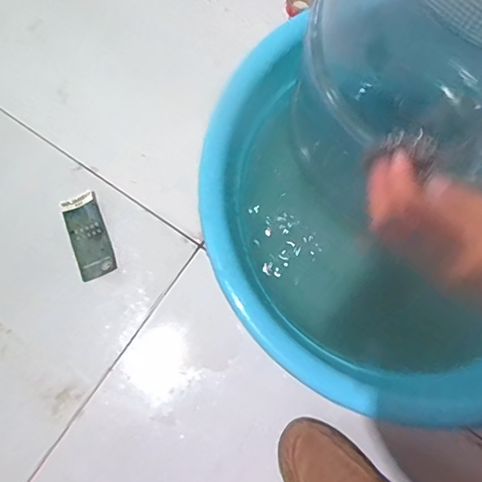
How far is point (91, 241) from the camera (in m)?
0.62
